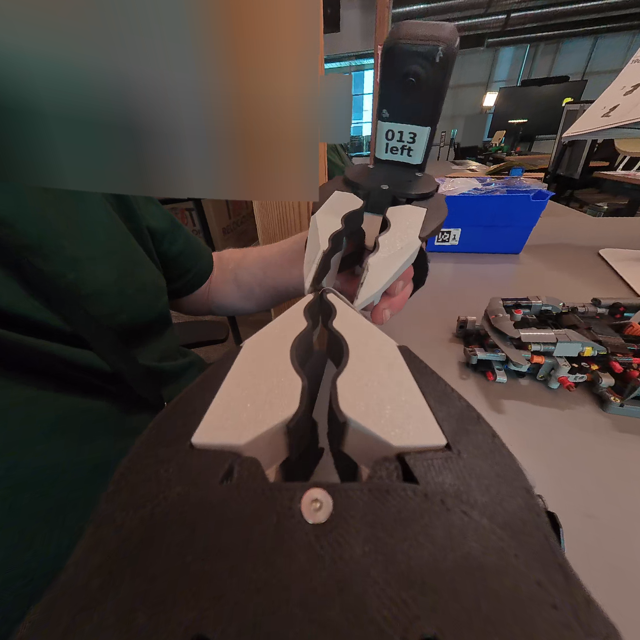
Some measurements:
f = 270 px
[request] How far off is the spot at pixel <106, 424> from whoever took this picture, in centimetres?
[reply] 17.0 centimetres
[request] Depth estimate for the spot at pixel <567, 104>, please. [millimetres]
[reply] 1346 millimetres
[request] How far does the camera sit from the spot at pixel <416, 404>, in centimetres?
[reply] 7.4 centimetres
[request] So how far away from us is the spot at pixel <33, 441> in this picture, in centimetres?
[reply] 13.2 centimetres
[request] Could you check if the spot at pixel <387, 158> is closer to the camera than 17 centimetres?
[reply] nope
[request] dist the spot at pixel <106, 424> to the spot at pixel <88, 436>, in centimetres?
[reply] 1.3 centimetres
